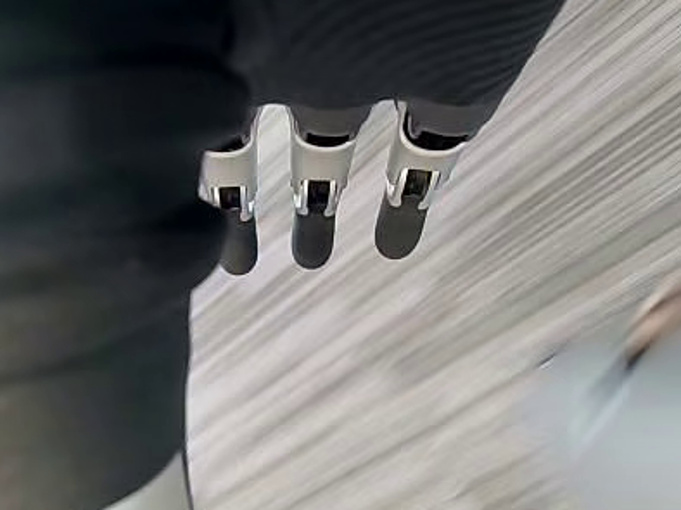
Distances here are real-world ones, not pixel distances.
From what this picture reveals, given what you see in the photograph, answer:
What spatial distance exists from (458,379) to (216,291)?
1.149 ft

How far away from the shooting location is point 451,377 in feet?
1.995

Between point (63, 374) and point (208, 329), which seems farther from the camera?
point (208, 329)

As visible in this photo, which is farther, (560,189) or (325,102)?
(560,189)

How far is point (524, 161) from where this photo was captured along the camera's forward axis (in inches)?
23.12

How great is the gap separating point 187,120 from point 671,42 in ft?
2.014

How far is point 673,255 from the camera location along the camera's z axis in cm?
53.6

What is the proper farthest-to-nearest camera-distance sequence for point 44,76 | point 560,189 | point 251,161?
point 560,189 → point 251,161 → point 44,76

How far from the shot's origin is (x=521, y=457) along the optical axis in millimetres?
578

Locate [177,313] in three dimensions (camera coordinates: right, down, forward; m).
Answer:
(-0.019, 0.007, 0.060)

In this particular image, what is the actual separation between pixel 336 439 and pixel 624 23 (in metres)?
0.546

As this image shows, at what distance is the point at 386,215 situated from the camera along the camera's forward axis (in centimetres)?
18.1

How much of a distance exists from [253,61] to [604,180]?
1.853 ft

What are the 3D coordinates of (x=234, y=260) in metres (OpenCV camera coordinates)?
(-0.035, 0.002, 0.167)

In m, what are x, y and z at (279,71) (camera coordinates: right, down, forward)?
(-0.010, -0.028, 0.083)

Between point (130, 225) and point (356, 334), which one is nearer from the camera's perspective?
point (130, 225)

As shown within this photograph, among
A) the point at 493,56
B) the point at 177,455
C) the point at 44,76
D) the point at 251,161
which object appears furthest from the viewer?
the point at 251,161

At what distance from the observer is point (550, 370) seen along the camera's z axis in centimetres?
57.0

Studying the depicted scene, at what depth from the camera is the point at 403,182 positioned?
6.36 inches

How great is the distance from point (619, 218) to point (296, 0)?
558 mm

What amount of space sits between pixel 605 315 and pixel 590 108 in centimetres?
20.6

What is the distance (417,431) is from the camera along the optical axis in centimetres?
62.2

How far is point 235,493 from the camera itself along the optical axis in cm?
72.0
